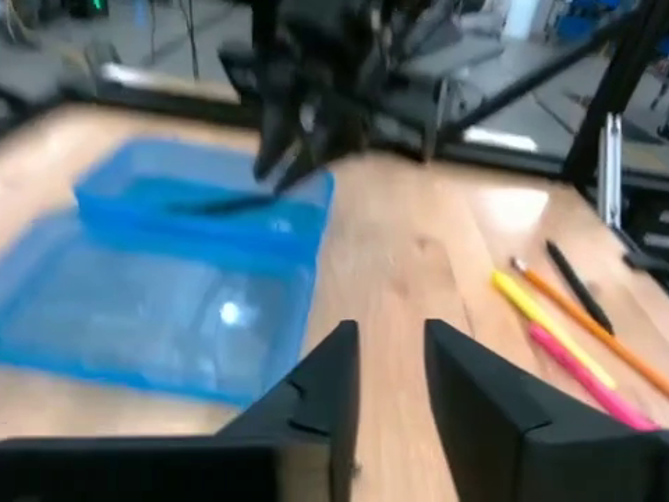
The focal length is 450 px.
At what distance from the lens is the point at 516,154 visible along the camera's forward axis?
0.657 metres

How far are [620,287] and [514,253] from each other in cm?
10.6

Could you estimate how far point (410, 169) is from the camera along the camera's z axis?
1.954 ft

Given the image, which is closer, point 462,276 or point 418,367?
point 418,367

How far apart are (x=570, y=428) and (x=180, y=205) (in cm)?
42.6

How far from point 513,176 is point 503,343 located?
0.353m

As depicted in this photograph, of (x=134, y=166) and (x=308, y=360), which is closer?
(x=308, y=360)

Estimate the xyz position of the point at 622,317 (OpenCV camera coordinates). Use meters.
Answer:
(0.261, 0.060, 0.400)

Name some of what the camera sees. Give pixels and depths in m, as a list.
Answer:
- black pen [232,204]: 0.452 m

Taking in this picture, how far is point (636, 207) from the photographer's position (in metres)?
0.633

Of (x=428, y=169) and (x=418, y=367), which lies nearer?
(x=418, y=367)

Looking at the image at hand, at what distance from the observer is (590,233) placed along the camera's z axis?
0.524 meters

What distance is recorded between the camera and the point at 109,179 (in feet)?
1.386

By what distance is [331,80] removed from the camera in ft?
1.070

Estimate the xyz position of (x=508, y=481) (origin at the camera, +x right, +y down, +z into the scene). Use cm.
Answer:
(2.4, 3.2, 6.2)

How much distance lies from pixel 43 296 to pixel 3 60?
3453mm

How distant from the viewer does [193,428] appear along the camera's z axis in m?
0.257

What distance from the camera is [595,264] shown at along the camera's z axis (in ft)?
1.539
